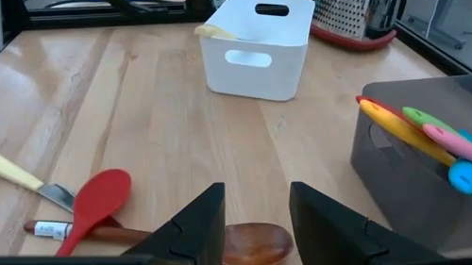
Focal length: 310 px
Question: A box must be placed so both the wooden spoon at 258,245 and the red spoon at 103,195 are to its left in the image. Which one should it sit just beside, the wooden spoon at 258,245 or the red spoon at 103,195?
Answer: the wooden spoon

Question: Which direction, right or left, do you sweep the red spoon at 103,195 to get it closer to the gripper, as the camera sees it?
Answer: right

